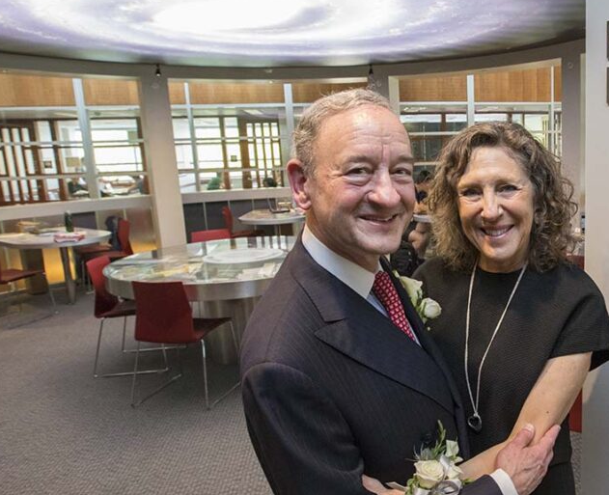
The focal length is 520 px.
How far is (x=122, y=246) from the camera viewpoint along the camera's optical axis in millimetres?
7771

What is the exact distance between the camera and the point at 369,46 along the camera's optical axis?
7432 mm

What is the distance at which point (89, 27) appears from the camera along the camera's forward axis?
6.12 metres

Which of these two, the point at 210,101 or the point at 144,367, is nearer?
the point at 144,367

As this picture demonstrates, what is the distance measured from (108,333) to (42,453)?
2577mm

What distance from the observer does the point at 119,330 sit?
6337mm

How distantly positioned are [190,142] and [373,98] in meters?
10.6

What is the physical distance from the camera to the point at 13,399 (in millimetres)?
4701

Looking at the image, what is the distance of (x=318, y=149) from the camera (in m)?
1.04

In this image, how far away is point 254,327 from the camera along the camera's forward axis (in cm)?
101

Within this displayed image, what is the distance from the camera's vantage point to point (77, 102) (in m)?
9.56

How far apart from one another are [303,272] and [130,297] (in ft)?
12.0

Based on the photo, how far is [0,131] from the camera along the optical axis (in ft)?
30.5

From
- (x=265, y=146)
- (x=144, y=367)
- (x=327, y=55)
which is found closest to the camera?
(x=144, y=367)

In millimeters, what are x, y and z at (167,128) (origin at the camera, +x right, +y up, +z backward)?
(-2212, 1962, -9012)

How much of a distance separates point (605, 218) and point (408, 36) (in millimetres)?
6026

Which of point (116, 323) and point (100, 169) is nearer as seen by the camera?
point (116, 323)

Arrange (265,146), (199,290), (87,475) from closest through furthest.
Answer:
(87,475), (199,290), (265,146)

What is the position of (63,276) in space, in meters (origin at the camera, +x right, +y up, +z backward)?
(-3.87, -0.47, -9.11)

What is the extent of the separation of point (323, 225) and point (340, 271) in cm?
10

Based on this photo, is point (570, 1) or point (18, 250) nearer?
point (570, 1)

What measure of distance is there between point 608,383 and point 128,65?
8669 millimetres

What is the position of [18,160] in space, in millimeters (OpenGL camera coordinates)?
(-4702, 1452, -9452)
